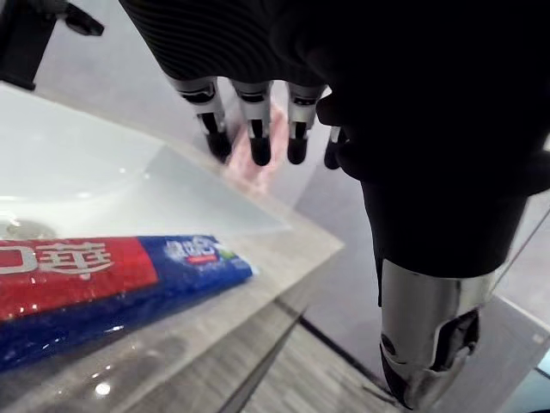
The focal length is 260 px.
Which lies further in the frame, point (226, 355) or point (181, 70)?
point (226, 355)

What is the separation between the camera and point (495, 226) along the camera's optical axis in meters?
0.050

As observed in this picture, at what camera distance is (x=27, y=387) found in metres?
0.063

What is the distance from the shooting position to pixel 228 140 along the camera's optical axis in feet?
0.506

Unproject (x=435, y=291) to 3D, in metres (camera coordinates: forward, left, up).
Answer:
(0.057, -0.034, -0.017)

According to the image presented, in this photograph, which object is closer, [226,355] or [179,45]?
[179,45]

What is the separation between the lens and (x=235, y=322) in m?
0.132

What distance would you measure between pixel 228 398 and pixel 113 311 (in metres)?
0.137

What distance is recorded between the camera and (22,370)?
6.4 cm

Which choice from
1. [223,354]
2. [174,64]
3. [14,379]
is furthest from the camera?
[223,354]

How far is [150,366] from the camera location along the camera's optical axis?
90 millimetres

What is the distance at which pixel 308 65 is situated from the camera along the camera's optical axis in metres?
0.062

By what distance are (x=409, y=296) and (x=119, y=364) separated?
3.76 inches

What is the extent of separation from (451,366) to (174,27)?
0.396ft

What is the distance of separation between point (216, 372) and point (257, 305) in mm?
43

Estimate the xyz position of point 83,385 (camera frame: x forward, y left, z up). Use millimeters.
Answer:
(79, 61, -53)

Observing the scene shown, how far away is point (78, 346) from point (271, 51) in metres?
0.105

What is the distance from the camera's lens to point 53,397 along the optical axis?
0.068 metres

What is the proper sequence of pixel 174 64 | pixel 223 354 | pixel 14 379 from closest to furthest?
pixel 14 379 < pixel 174 64 < pixel 223 354

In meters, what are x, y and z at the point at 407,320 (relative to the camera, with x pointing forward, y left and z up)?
(0.063, -0.031, -0.026)

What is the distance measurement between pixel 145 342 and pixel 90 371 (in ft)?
0.055

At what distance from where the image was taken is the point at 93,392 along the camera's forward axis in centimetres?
8.0

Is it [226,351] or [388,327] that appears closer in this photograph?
[388,327]
